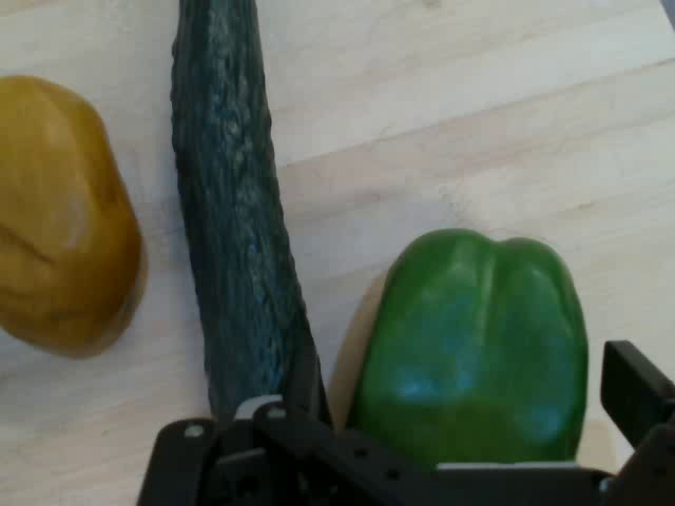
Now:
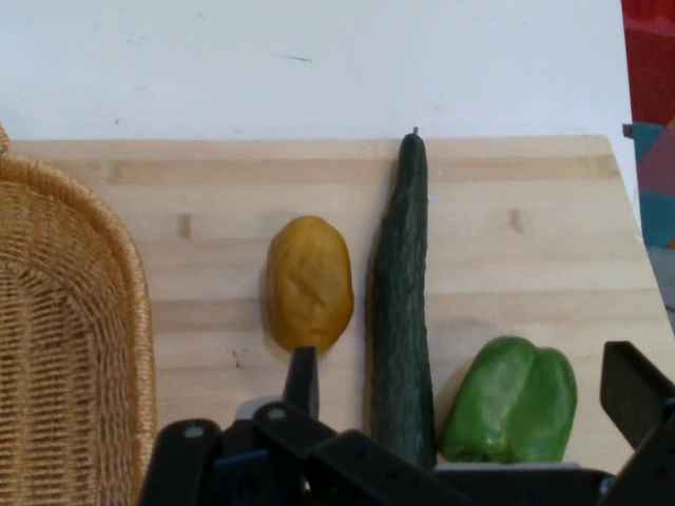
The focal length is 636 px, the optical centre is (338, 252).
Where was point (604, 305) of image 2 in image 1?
[597, 106]
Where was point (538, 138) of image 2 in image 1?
out of view
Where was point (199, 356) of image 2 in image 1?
out of view
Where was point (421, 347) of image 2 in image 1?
[278, 282]
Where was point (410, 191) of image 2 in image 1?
out of view
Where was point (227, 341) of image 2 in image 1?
out of view
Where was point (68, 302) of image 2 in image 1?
out of view
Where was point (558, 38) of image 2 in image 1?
out of view
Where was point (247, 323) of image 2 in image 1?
out of view
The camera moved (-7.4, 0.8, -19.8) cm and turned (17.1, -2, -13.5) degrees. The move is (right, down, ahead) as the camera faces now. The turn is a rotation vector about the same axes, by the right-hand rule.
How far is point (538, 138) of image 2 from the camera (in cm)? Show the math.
Match in image 1: out of view, so can't triangulate
Depth by eye ≈ 52.8 cm
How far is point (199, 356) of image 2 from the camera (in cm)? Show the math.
Match in image 1: out of view, so can't triangulate
Depth by eye ≈ 42.0 cm
